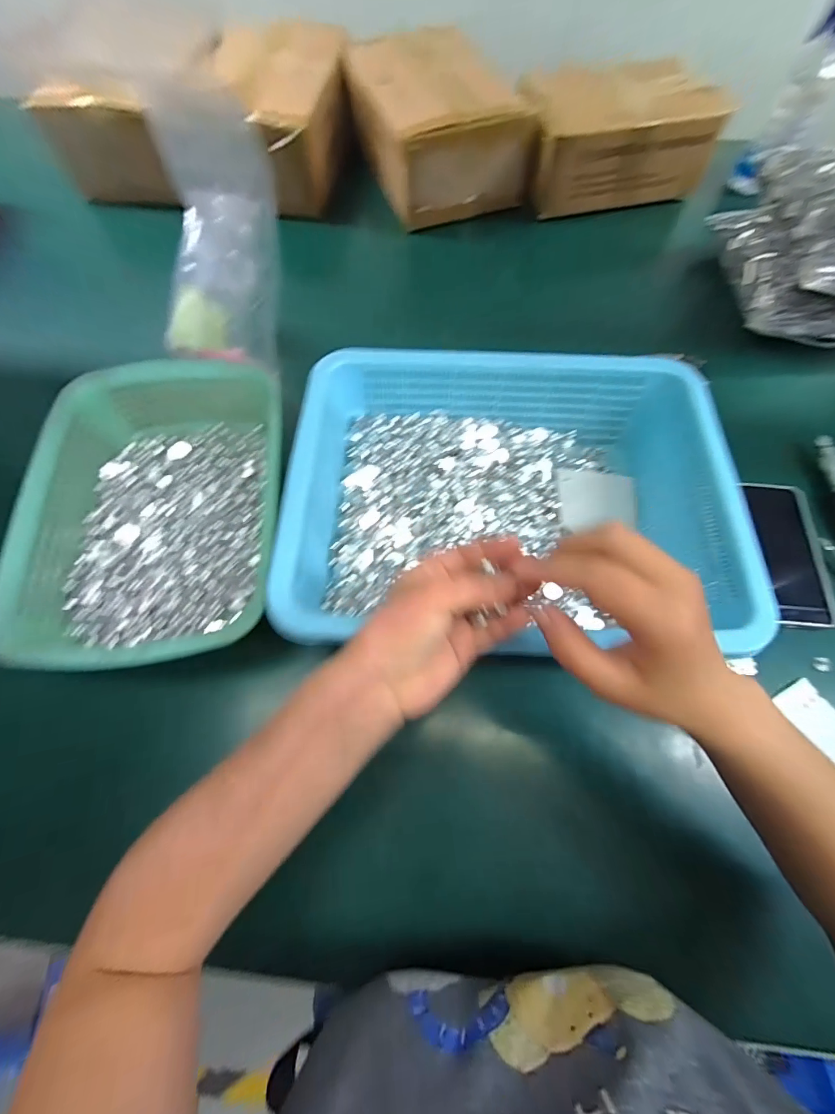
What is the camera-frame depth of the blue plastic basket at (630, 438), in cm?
38.4
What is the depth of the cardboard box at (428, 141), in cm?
64.6
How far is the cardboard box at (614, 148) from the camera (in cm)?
64.4
